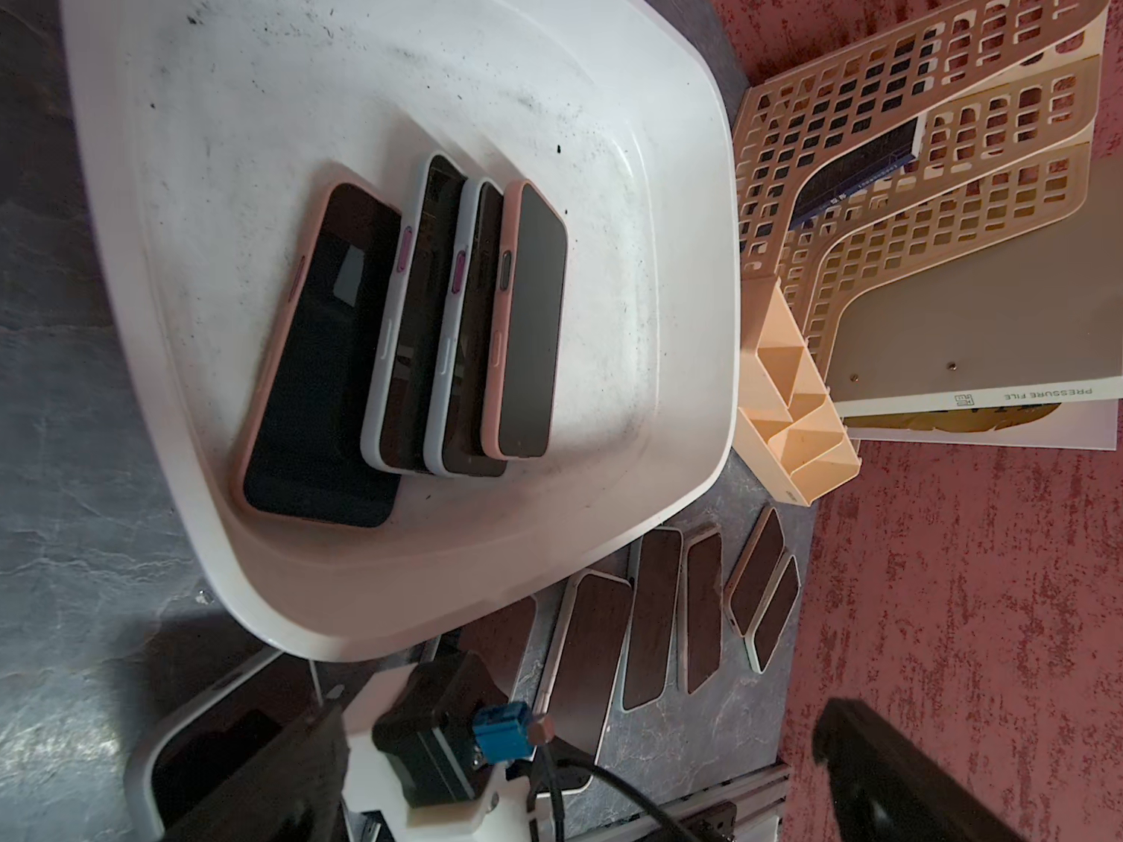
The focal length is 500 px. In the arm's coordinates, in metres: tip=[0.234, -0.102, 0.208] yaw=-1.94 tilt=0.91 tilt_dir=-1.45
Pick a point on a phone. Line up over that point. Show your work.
Phone: pixel (533, 231)
Going straight down, the gripper lands at: (270, 544)
Error right in the image ≈ 0.138 m
Error up in the image ≈ 0.149 m
Image right, in the arm's axes = (cos(yaw), sin(yaw)) = (cos(-1.94), sin(-1.94)) = (-0.361, -0.933)
Image up, in the arm's axes = (-sin(yaw), cos(yaw)) = (0.933, -0.361)
Move = error right · image right + error up · image up = 0.138 · (-0.361, -0.933) + 0.149 · (0.933, -0.361) = (0.089, -0.183) m
New position = tip + move = (0.234, -0.102) + (0.089, -0.183) = (0.323, -0.285) m
Length of the move = √(0.089² + (-0.183)²) = 0.203 m
Lined up already (within 0.02 m)? 0.203 ≥ 0.02, so no
